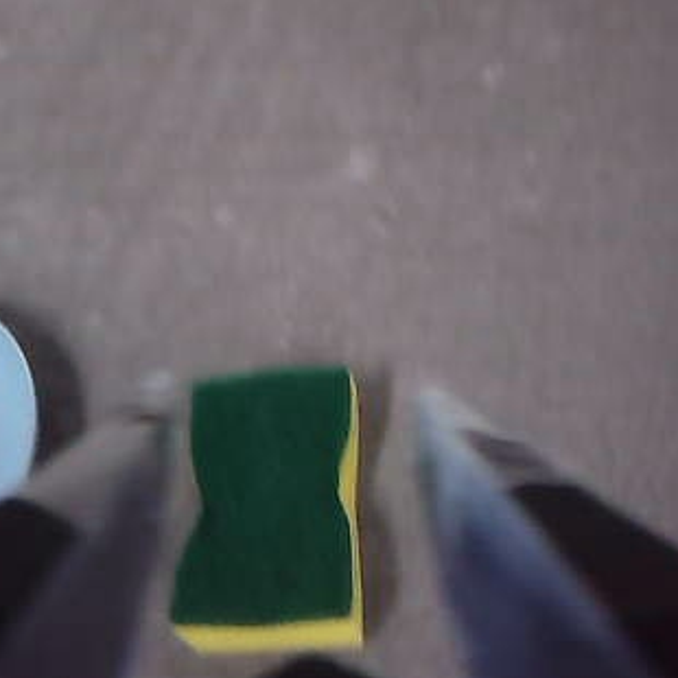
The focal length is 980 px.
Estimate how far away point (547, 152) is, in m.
0.480
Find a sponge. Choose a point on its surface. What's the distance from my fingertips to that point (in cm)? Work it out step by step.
Where the fingertips would meet: at (296, 408), depth: about 13.4 cm
Sponge: at (267, 580), depth: about 35.4 cm
Forward = object depth - fingertip depth = 35.4 - 13.4 = 22.0 cm
Right of the fingertips: about -1.0 cm
Down from the fingertips: about 10.4 cm
Distance = sqrt(forward^2 + right^2 + down^2) = sqrt(22.0^2 + (-1.0)^2 + 10.4^2) = 24.4 cm
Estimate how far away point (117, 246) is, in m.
0.516
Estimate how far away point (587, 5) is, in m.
0.536
